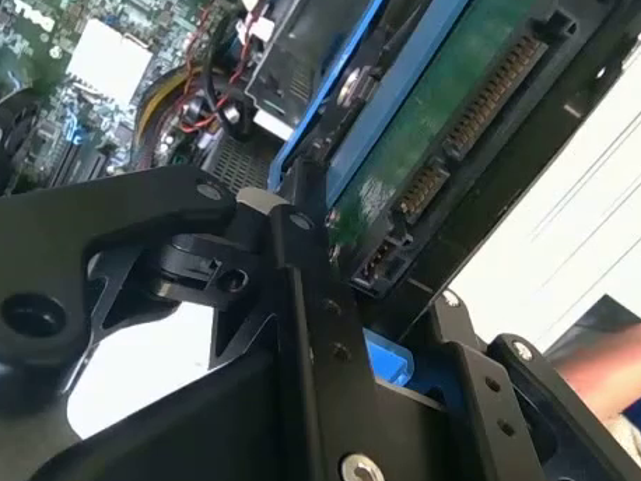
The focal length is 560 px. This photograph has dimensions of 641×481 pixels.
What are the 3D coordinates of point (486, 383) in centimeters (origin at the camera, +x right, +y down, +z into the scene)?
(2.9, 2.5, 9.8)

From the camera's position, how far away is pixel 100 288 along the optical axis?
0.092 meters

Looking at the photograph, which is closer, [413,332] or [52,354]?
[52,354]

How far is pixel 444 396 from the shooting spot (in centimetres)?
10.1

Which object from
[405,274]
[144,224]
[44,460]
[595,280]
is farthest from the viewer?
[595,280]

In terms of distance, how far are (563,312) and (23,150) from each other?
0.510 meters

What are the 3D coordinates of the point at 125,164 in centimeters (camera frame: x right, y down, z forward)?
(-15.0, -5.9, 42.7)

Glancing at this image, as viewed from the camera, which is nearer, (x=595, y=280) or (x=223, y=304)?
(x=223, y=304)

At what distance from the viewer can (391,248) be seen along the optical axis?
116mm

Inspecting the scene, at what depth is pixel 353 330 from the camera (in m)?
0.091

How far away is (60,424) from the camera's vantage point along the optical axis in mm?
68

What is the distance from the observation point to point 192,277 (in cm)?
10.5

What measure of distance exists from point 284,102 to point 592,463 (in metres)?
0.217

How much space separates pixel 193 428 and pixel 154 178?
2.00 inches

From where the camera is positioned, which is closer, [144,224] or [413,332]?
[144,224]

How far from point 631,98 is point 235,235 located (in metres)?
0.438

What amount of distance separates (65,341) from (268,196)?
72mm

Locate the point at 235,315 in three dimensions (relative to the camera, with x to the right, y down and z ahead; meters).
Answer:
(-0.017, 0.015, 0.111)

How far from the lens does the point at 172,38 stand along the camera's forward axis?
1.265ft

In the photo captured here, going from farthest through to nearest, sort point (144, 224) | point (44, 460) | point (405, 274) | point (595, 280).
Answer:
point (595, 280), point (405, 274), point (144, 224), point (44, 460)

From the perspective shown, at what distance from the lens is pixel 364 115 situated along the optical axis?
5.71 inches

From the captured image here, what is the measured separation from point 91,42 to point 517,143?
36.1cm

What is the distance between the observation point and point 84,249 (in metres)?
0.080
